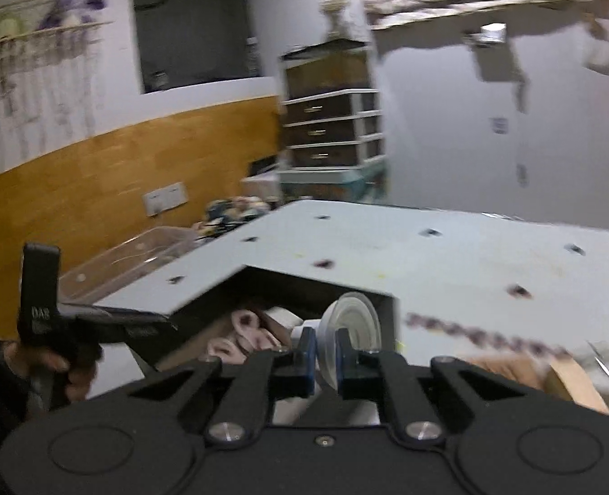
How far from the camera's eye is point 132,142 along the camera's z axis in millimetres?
1057

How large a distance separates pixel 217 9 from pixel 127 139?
802 mm

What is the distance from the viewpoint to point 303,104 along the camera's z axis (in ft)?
3.872

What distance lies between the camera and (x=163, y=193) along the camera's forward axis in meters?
1.182

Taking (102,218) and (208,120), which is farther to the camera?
(208,120)

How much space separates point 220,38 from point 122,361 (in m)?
1.474

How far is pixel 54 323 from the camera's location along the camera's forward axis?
20.0 centimetres

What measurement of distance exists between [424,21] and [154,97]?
102.4 cm

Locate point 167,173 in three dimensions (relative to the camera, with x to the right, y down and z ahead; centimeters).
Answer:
(-52.5, -28.0, 118.1)

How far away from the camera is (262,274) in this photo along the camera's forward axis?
0.385 metres

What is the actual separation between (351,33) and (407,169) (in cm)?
61.0

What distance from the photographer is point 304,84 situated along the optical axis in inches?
46.67

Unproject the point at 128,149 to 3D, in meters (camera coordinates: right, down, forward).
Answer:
(-0.638, -0.351, 1.050)

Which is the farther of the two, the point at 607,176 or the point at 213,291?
the point at 607,176

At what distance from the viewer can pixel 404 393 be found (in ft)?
0.225

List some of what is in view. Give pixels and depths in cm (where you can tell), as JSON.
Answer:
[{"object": "clear round disc", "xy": [357, 323]}, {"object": "black box", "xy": [302, 284], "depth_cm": 34.7}]

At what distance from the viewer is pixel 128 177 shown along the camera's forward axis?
3.509 feet
